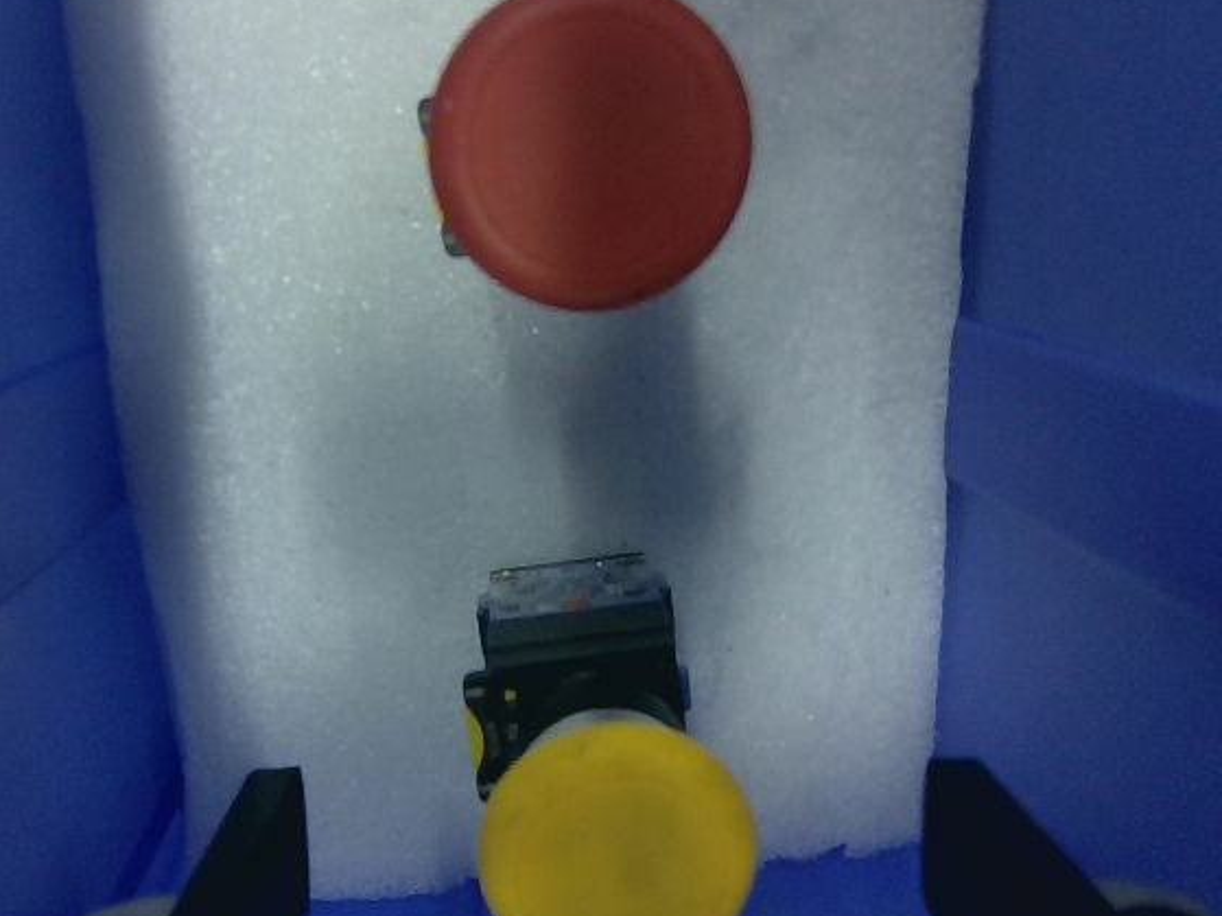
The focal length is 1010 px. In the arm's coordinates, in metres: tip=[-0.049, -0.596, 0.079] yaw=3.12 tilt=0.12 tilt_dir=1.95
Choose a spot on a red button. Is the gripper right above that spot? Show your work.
Red button: at (586, 141)
Going straight down, the gripper lands at: (606, 790)
Error right in the picture ≈ -0.006 m
Error up in the picture ≈ 0.098 m
Picture right, in the arm's axes = (cos(yaw), sin(yaw)) = (cos(3.12), sin(3.12)) = (-1.000, 0.022)
Picture up, in the arm's axes = (-sin(yaw), cos(yaw)) = (-0.022, -1.000)
Move = error right × picture right + error up × picture up = -0.006 × (-1.000, 0.022) + 0.098 × (-0.022, -1.000) = (0.004, -0.098) m
Goal = tip + move = (-0.049, -0.596) + (0.004, -0.098) = (-0.045, -0.694) m
Length of the move = √(0.004² + (-0.098)²) = 0.098 m
Lined up (within 0.02 m)? 0.098 ≥ 0.02, so no
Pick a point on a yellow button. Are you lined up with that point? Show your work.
Yellow button: at (619, 840)
Going straight down, the gripper lands at: (606, 790)
Error right in the picture ≈ -0.001 m
Error up in the picture ≈ 0.007 m (measured parallel to the ground, though from here the point appears below the landing spot)
Picture right, in the arm's axes = (cos(yaw), sin(yaw)) = (cos(3.12), sin(3.12)) = (-1.000, 0.022)
Picture up, in the arm's axes = (-sin(yaw), cos(yaw)) = (-0.022, -1.000)
Move = error right × picture right + error up × picture up = -0.001 × (-1.000, 0.022) + 0.007 × (-0.022, -1.000) = (0.001, -0.007) m
Goal = tip + move = (-0.049, -0.596) + (0.001, -0.007) = (-0.048, -0.603) m
Length of the move = √(0.001² + (-0.007)²) = 0.007 m
Lined up (within 0.02 m)? 0.007 < 0.02, so yes
